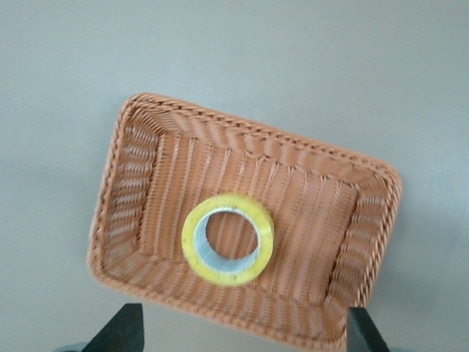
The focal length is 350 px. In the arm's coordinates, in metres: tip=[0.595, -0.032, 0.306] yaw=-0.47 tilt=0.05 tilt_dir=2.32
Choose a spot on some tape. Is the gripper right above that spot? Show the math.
Tape: pixel (220, 270)
Where the gripper would land: (270, 231)
Gap right in the image: about -0.063 m
Gap up in the image: about -0.049 m
Image right, in the arm's axes = (cos(yaw), sin(yaw)) = (cos(-0.47), sin(-0.47)) = (0.892, -0.453)
Image up, in the arm's axes = (-sin(yaw), cos(yaw)) = (0.453, 0.892)
Move = gap right * image right + gap up * image up = -0.063 * (0.892, -0.453) + (-0.049) * (0.453, 0.892) = (-0.078, -0.015) m
Goal = tip + move = (0.595, -0.032) + (-0.078, -0.015) = (0.517, -0.047) m
Length of the move = sqrt((-0.078)^2 + (-0.015)^2) = 0.079 m
Lined up (within 0.02 m)? 0.079 >= 0.02, so no
